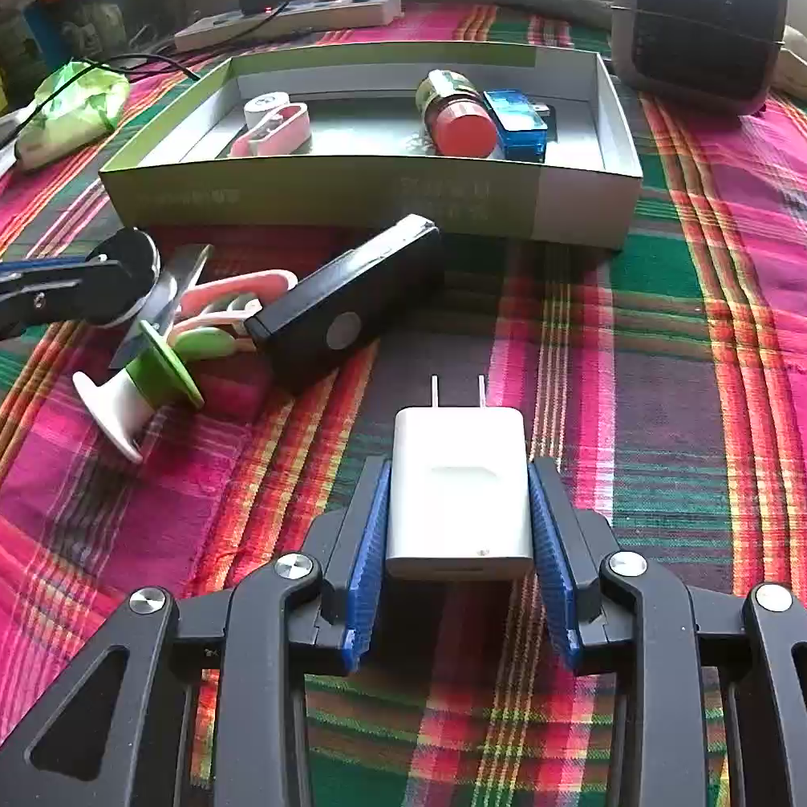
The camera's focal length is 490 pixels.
What would you say the width of the white charger located at (459, 492) is? A rough figure will do. Write numbers in words.
Answer:
Thirty-one millimetres
Between the tray located at (370, 194) and the white charger located at (459, 492), which is further from where the shot was taken?
Answer:
The tray
Using depth, how far is the tray located at (370, 194) from the white charger located at (459, 492)? A rough figure will do. Write numbers in words.
Answer:
One hundred twenty-one millimetres
